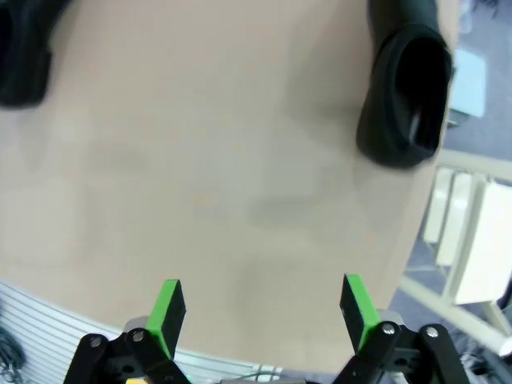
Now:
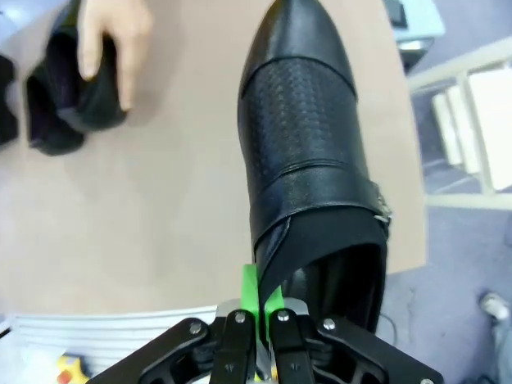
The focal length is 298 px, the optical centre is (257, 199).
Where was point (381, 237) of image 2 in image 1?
on the gripper
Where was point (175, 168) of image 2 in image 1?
[128, 186]
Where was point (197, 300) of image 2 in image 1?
[113, 322]
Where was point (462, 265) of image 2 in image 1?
hidden
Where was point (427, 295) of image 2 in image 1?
hidden
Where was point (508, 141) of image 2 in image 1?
[492, 258]
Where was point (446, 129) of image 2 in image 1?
[435, 202]
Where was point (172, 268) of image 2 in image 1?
[96, 285]
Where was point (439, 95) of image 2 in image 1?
[444, 168]
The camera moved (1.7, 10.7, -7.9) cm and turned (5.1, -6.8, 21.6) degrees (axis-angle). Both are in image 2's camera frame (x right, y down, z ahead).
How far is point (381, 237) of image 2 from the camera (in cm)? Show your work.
Match in image 1: it moves with the camera, so can't triangulate
Depth ≈ 11.6 cm
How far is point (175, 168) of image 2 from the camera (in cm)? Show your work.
Match in image 1: (128, 186)
Lens distortion: too large to triangulate
Depth ≈ 41.4 cm
